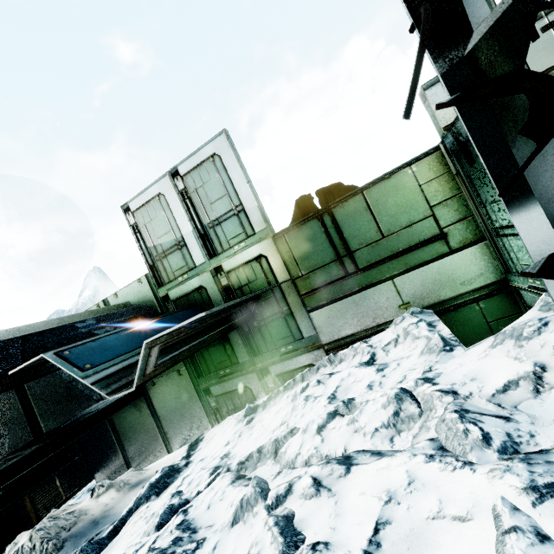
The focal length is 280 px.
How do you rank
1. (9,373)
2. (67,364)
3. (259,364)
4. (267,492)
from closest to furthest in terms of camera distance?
(267,492), (67,364), (9,373), (259,364)

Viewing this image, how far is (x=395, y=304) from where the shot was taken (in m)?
5.34

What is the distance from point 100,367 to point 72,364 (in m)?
0.34

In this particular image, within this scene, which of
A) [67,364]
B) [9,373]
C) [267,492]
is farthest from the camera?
[9,373]

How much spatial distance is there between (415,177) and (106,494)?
30.9ft

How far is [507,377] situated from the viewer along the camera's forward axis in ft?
7.29

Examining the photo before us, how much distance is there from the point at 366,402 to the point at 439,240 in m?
3.40

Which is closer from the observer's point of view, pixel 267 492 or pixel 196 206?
pixel 267 492

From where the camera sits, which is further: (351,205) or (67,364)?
(351,205)

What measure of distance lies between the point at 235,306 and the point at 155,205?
385 centimetres

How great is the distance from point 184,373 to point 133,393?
1.66 metres

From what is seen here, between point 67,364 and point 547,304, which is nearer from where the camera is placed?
point 547,304

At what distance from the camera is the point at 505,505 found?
140 centimetres

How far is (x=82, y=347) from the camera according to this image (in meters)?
4.18

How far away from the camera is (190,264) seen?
6.99 m

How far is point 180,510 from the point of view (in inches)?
137

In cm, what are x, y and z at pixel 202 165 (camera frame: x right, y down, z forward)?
(-176, -264, 658)

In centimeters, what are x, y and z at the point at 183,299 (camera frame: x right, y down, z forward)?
(-241, 59, 716)

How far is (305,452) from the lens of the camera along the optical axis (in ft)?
10.2

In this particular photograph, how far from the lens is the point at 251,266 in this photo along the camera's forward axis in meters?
6.44

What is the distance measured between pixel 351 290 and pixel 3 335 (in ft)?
21.6

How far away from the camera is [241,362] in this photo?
266 inches

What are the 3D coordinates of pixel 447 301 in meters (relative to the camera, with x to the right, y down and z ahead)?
(3.11, 0.45, 5.04)
